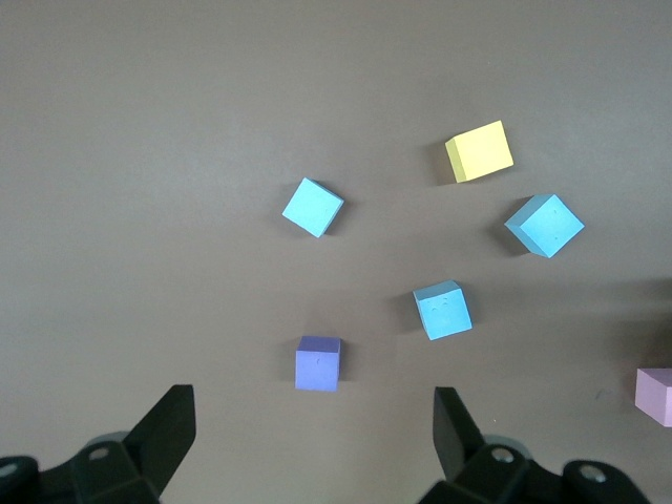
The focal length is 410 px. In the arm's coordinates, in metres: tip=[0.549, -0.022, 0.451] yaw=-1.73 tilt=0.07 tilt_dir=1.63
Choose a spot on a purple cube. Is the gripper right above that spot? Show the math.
Purple cube: pixel (318, 352)
Where the gripper would land: (353, 266)
Offset right in the picture ≈ -0.049 m
Offset up in the picture ≈ -0.116 m
Picture right, in the arm's axes = (cos(yaw), sin(yaw)) = (cos(-1.73), sin(-1.73)) = (-0.159, -0.987)
Picture up, in the arm's axes = (-sin(yaw), cos(yaw)) = (0.987, -0.159)
Move = offset right × picture right + offset up × picture up = -0.049 × (-0.159, -0.987) + (-0.116) × (0.987, -0.159) = (-0.107, 0.067) m
Target = tip + move = (0.549, -0.022) + (-0.107, 0.067) = (0.442, 0.045) m
Distance to move = √((-0.107)² + 0.067²) = 0.126 m
Lined up (within 0.02 m)? 0.126 ≥ 0.02, so no
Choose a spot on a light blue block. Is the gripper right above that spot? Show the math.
Light blue block: pixel (442, 305)
Where the gripper would land: (353, 266)
Offset right in the picture ≈ 0.123 m
Offset up in the picture ≈ -0.047 m
Picture right, in the arm's axes = (cos(yaw), sin(yaw)) = (cos(-1.73), sin(-1.73)) = (-0.159, -0.987)
Picture up, in the arm's axes = (-sin(yaw), cos(yaw)) = (0.987, -0.159)
Move = offset right × picture right + offset up × picture up = 0.123 × (-0.159, -0.987) + (-0.047) × (0.987, -0.159) = (-0.066, -0.114) m
Target = tip + move = (0.549, -0.022) + (-0.066, -0.114) = (0.483, -0.136) m
Distance to move = √((-0.066)² + (-0.114)²) = 0.132 m
Lined up (within 0.02 m)? 0.132 ≥ 0.02, so no
